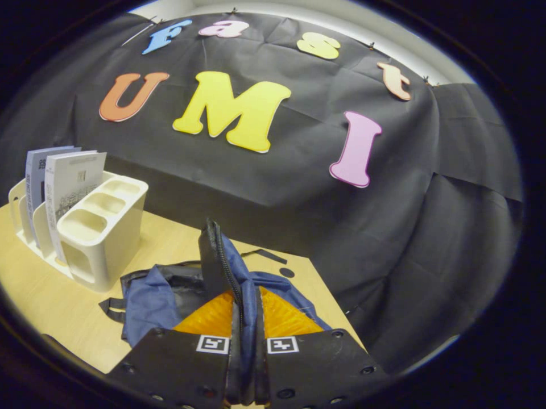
Of the spot at (311, 202) and the spot at (183, 326), the camera is closer to the spot at (183, 326).
The spot at (277, 290) lies at a distance from the schoolbag seen at (152, 295) of about 27cm.
The schoolbag seen at (152, 295) is at a depth of 24cm.
The camera depth at the spot at (167, 201) is 58cm.
The spot at (277, 290) has a depth from the camera of 39cm.
A straight line from the spot at (118, 254) to the spot at (183, 326) would be 30cm long.
